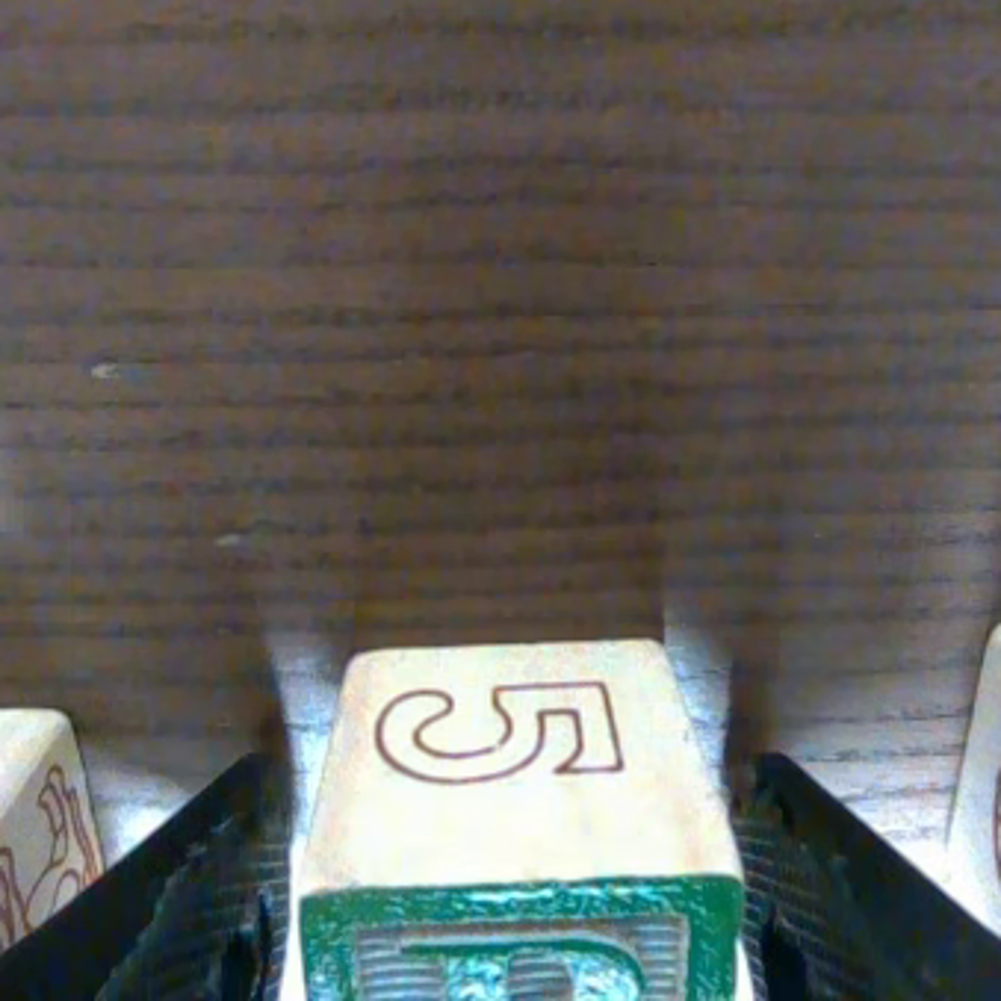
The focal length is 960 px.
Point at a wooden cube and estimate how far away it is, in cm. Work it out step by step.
Location: (518, 869)
Edges: (314, 820), (724, 820)
Apparent size = 724 - 314 = 410 px
Real size ≈ 2.9 cm
Distance from the camera = focal length × real size / apparent size = 960 × 2.9 / 410 = 6.8 cm
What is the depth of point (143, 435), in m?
0.082
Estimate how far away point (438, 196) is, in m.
0.075
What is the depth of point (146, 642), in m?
0.088
